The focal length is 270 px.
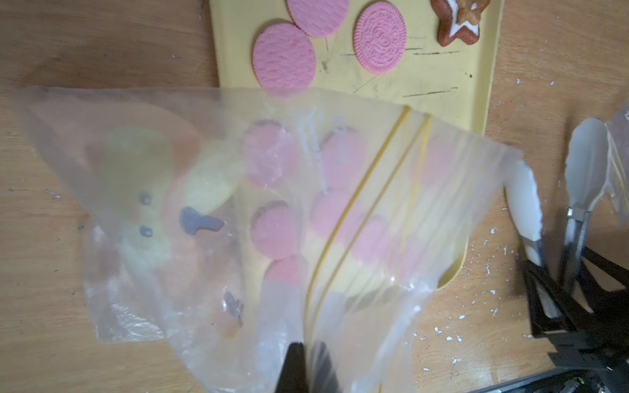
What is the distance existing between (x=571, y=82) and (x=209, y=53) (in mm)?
359

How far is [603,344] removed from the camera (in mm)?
268

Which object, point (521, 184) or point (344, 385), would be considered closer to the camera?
point (344, 385)

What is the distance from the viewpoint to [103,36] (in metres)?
0.15

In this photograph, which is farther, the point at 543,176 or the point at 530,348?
the point at 530,348

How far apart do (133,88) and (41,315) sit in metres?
0.15

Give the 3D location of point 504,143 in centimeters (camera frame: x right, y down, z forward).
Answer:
(19.3, -5.0, 28.4)

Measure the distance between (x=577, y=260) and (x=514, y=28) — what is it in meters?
0.25

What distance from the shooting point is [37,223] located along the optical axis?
0.514 ft

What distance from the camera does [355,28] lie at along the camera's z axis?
0.20m

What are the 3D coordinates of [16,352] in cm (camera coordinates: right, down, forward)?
(-20.1, 9.9, 16.9)

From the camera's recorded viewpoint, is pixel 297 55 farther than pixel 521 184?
No

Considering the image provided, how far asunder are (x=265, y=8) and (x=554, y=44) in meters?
0.28

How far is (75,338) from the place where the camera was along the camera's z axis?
0.18 metres

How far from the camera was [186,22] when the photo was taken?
0.16 meters

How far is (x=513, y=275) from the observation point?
347 millimetres

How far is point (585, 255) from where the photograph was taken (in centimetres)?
32.5
